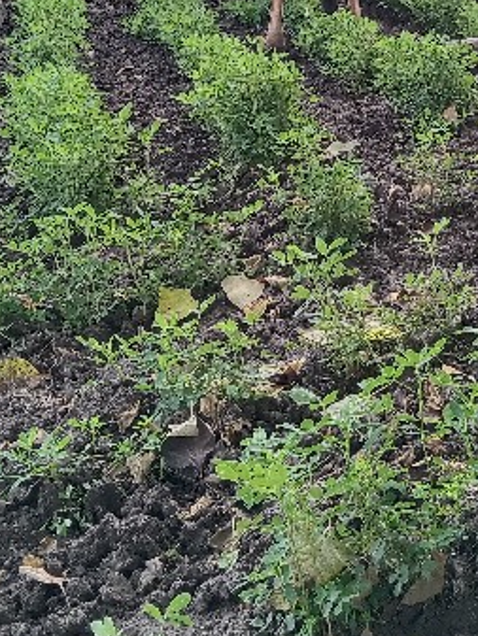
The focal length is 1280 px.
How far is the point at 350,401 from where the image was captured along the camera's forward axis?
320 centimetres

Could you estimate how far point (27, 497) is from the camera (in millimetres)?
3800

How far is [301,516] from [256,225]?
2814mm

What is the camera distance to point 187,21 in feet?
29.9

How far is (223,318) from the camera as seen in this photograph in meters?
4.81

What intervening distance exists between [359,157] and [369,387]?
344 cm

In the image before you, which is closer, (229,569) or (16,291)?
(229,569)

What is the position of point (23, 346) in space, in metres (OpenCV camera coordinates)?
(-0.77, 0.09, 4.75)

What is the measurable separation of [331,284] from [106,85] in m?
4.30

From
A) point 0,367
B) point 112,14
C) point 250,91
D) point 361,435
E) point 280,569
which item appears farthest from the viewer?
point 112,14

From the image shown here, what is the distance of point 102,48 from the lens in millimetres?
10017

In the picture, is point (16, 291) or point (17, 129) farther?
point (17, 129)

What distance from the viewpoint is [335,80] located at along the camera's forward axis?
8.16 meters

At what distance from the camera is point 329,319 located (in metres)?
4.12

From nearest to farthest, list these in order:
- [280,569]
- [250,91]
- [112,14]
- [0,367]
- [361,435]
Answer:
1. [280,569]
2. [361,435]
3. [0,367]
4. [250,91]
5. [112,14]

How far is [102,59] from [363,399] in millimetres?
6875

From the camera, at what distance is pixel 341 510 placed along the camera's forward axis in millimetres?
3042

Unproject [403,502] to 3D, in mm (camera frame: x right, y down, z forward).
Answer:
(406, 452, 3211)

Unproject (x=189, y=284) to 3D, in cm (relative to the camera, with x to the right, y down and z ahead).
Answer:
(-19, -13, 499)

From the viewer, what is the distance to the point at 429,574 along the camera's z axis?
2966mm

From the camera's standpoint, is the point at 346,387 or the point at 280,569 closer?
the point at 280,569

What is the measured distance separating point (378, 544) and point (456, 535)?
182 mm

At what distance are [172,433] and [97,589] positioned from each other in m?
0.57
